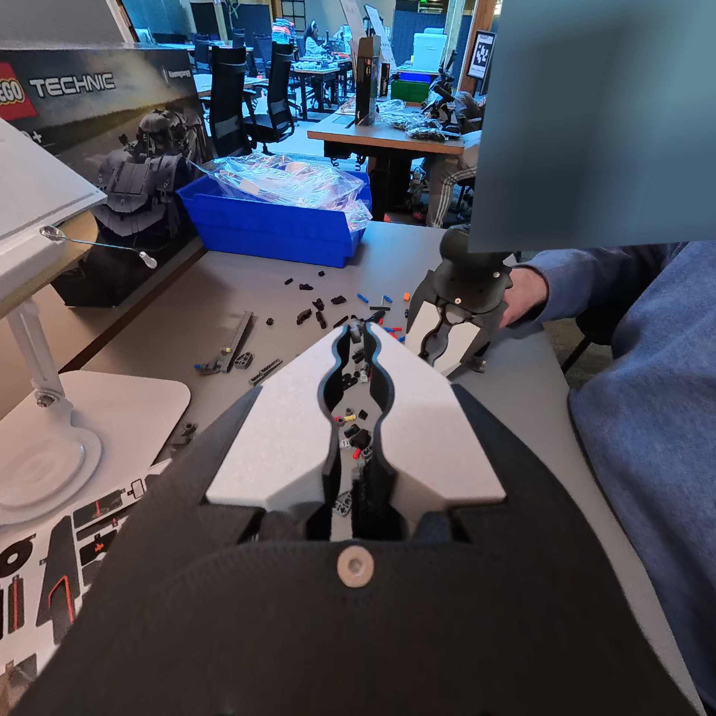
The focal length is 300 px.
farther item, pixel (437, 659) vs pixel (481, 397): pixel (481, 397)
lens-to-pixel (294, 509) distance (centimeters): 6.8
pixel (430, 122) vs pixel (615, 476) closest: pixel (615, 476)
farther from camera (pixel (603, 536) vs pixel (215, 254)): pixel (215, 254)
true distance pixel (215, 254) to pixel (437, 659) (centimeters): 62.2
